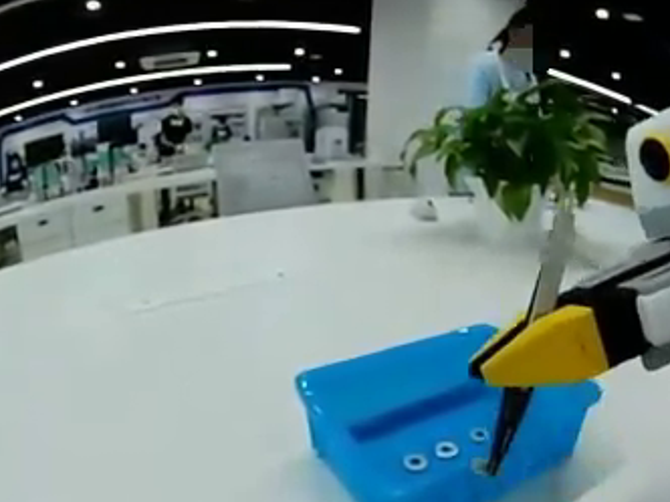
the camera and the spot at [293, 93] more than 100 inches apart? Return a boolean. True
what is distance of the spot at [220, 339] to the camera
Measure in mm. 435 millimeters
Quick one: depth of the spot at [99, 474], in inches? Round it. 9 inches
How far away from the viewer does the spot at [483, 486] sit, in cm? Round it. 19 centimeters
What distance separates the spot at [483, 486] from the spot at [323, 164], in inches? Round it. 114 inches
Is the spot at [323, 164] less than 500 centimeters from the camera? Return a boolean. True
